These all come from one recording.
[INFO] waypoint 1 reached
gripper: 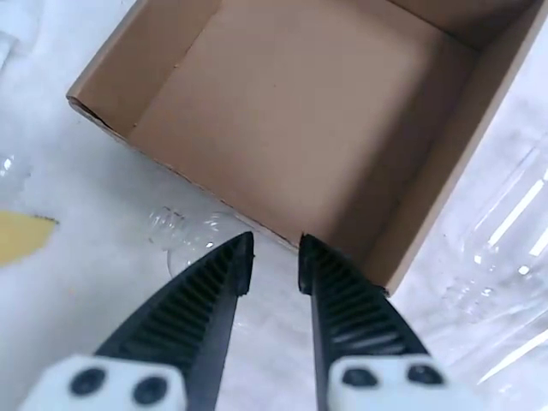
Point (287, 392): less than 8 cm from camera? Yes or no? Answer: No
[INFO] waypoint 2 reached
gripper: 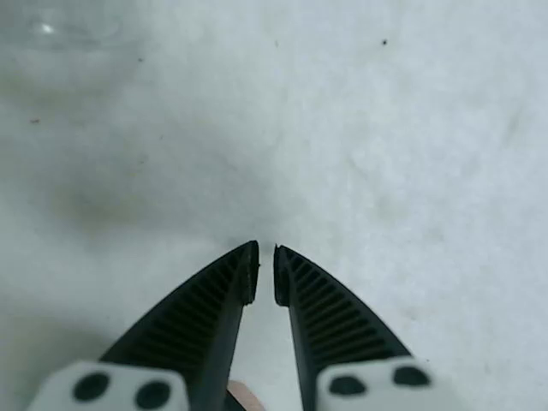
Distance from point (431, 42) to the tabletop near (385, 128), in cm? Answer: 2.7 cm
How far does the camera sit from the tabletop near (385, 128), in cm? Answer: 12.2 cm
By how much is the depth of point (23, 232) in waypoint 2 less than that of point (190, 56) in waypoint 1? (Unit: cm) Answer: 9.5 cm
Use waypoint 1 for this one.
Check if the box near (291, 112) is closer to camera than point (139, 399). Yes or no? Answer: No
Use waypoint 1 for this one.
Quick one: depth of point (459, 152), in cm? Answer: 16.5 cm
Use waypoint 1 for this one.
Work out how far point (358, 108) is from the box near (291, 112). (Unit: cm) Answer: 3.9 cm
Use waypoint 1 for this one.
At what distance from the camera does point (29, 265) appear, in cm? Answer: 20.5 cm
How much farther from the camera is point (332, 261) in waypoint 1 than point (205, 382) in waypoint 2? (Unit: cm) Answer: 4.2 cm
